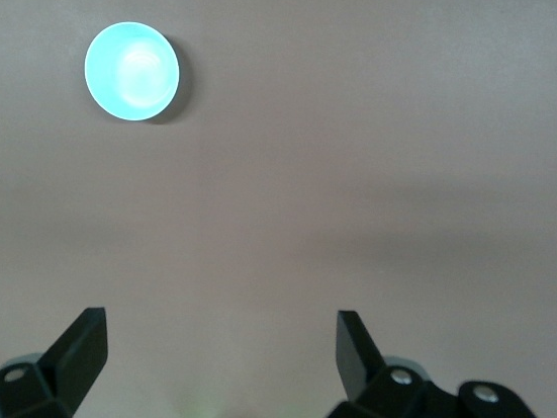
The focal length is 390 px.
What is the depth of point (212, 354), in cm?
61.4
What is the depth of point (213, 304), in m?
0.59
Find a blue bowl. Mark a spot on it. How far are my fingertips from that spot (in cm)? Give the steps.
Where the fingertips would meet: at (225, 319), depth ≈ 16.4 cm
Blue bowl: at (132, 70), depth ≈ 51.9 cm
Ahead = object depth - fingertip depth = 51.9 - 16.4 = 35.5 cm
Right of the fingertips ≈ -14.7 cm
Down from the fingertips ≈ -20.1 cm
Straight-line distance = √(ahead² + right² + down²) = √(35.5² + (-14.7)² + (-20.1)²) = 43.4 cm
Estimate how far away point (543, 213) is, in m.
0.54
